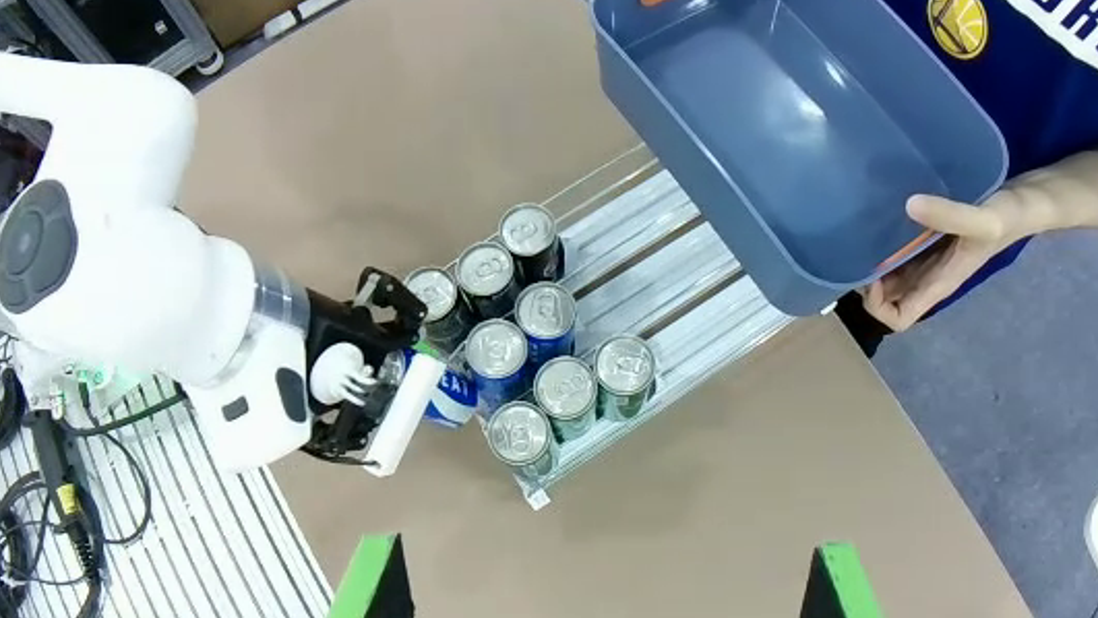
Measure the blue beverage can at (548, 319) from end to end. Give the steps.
True size ≈ 6.4 cm
Endpoints: (536, 284), (560, 354)
Size in pixels = √((560 − 536)² + (354 − 284)²) = 74 px
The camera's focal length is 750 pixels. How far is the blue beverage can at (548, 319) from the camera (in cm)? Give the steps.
Distance from the camera = focal length × true size / size in pixels = 750 × 6.4 / 74 = 64.9 cm
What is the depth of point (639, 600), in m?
0.695
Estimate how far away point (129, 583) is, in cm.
82.4
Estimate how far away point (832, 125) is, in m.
0.556
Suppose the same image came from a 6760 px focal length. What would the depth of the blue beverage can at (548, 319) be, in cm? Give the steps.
Distance from the camera = focal length × true size / size in pixels = 6760 × 6.4 / 74 = 584.6 cm
